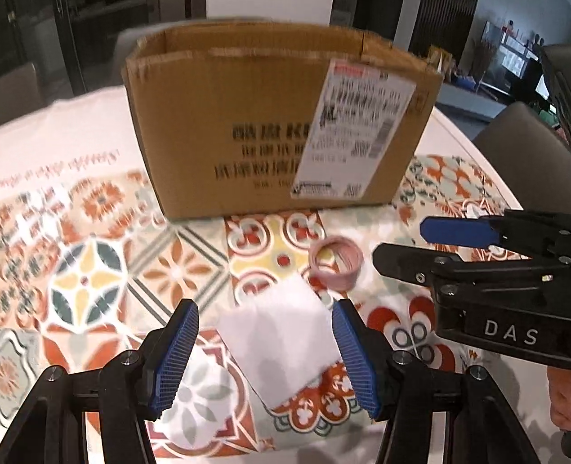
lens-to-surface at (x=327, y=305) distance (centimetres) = 21.2
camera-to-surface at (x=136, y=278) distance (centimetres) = 20.4
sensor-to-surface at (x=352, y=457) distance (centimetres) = 14.2
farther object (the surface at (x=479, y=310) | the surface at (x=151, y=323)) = surface at (x=151, y=323)
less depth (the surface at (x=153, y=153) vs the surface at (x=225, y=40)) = surface at (x=153, y=153)
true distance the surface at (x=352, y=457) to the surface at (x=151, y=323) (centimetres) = 17.9
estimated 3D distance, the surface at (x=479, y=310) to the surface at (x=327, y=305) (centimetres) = 14.9
